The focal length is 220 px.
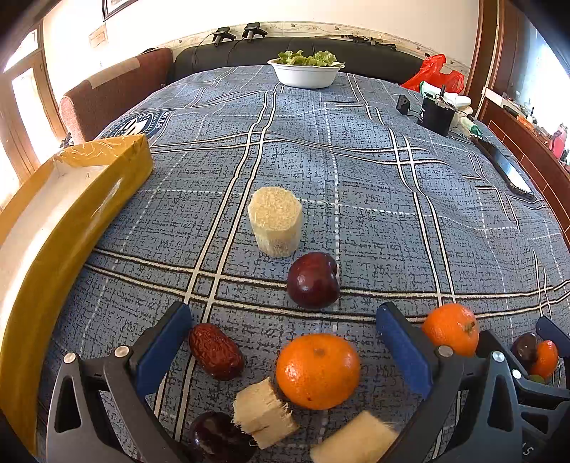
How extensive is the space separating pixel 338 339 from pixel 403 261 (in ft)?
0.254

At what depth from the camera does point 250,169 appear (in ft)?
0.605

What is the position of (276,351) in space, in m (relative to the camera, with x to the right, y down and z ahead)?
(-0.004, 0.056, 0.100)

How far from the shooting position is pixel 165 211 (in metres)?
0.156

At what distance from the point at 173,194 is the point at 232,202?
0.058m

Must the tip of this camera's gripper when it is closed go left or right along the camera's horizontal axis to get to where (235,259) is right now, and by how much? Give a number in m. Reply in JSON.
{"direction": "left", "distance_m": 0.029}

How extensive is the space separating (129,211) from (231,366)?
0.156 m

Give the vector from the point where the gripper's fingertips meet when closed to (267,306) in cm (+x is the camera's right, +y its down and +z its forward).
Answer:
(-0.9, 0.1, -1.6)

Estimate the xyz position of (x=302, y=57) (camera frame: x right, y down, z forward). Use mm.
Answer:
(35, -344, 307)

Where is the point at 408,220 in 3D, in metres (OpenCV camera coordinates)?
(0.097, -0.015, 0.151)

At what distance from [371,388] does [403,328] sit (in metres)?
0.038

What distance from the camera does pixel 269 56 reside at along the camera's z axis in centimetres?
99.8

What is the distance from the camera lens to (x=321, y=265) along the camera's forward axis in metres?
0.104

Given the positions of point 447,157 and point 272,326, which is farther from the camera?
point 447,157

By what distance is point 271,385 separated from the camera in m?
0.073

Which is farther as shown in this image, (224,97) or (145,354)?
(224,97)

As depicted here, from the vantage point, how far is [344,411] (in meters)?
0.079

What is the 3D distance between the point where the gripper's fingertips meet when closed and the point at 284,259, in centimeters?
2.3

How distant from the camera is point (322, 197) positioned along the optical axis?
0.163 metres

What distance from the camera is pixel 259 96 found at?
278mm

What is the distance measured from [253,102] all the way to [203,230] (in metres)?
0.238

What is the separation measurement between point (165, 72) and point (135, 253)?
1764 millimetres

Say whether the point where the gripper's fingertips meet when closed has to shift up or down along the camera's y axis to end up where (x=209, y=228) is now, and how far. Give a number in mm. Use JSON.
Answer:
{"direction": "up", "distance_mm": 42}

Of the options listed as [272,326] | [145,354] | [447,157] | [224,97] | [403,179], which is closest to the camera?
[145,354]

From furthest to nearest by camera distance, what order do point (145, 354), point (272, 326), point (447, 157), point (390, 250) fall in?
point (447, 157)
point (390, 250)
point (272, 326)
point (145, 354)

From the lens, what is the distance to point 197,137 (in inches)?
8.88

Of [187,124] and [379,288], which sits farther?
[187,124]
